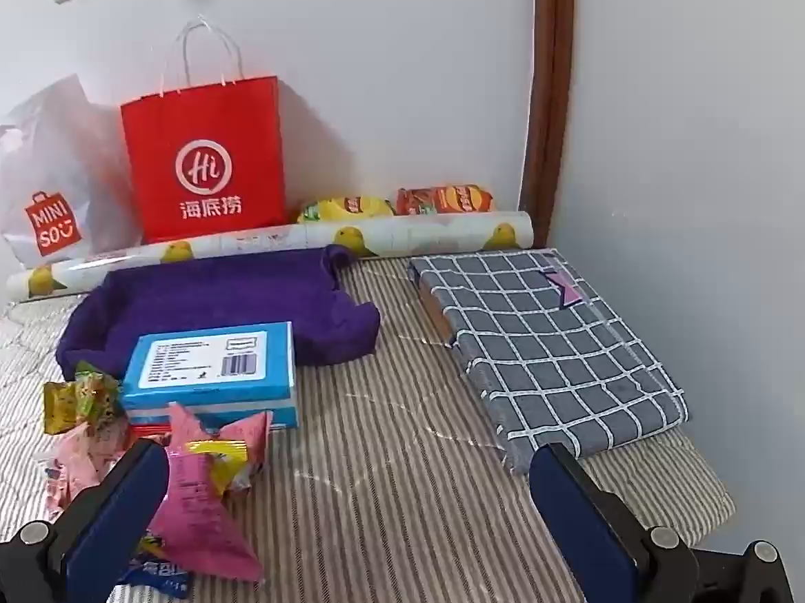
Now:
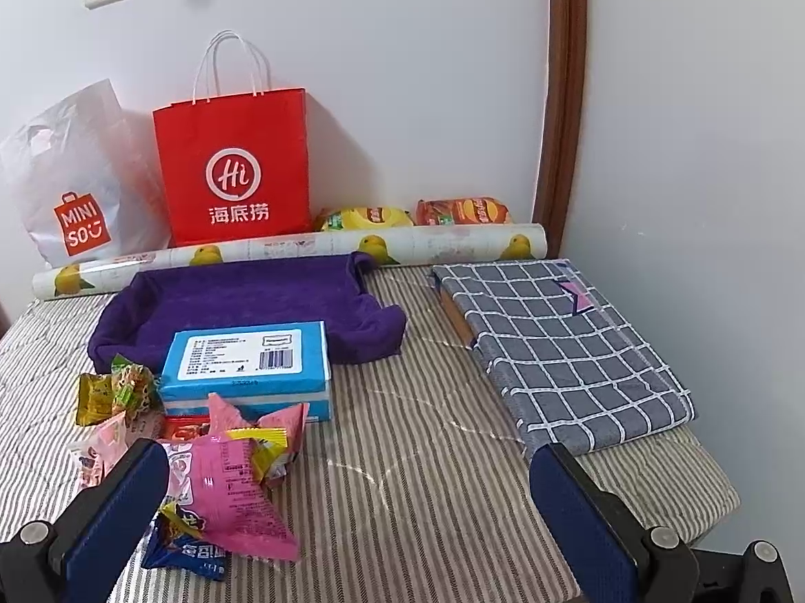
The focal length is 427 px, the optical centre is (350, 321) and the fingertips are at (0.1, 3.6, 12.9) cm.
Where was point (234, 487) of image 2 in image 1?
[190, 505]
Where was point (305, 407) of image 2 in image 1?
[268, 416]
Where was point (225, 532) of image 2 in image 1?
[185, 550]
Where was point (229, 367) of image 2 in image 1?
[191, 374]
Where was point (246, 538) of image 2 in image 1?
[207, 556]
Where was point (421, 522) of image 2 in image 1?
[392, 537]
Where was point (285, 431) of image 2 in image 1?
[245, 442]
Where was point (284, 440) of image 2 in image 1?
[244, 452]
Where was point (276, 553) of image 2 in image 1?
[238, 571]
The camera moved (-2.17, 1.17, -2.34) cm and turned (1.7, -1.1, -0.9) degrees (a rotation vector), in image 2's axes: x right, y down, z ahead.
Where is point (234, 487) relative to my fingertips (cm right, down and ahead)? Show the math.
In image 1: (190, 505)
Lens distortion: too large to triangulate
Estimated depth ≈ 26.4 cm
Right of the camera ≈ -7.8 cm
Down from the camera ≈ 11.2 cm
Offset = (right, down, depth) − fingertips = (-7.8, 11.2, 26.4) − (0.1, 3.6, 12.9) = (-7.9, 7.6, 13.5) cm
Would the fingertips close on that exact spot? no
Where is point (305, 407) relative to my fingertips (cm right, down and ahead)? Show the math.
In image 1: (268, 416)
Lens distortion: small
With the camera's turn undone = (268, 416) rotated by (-1.7, 1.1, 0.9) degrees = (274, 428)
Disparity in x = 274 − 305 = -31 px
Pixels from centre = 274 − 350 = -76 px
Depth = (focal length × move right − pixels from centre × move ahead) / disparity = (427 × (-2.17) − (-76) × (-2.34)) / (-31) = (-926.59 − 177.84) / (-31) = -1104.43 / (-31) = 35.6 cm
Right of the camera ≈ -3.8 cm
Down from the camera ≈ 7.3 cm
Offset = (right, down, depth) − fingertips = (-3.8, 7.3, 35.6) − (0.1, 3.6, 12.9) = (-3.9, 3.7, 22.7) cm
Would the fingertips close on that exact spot? no
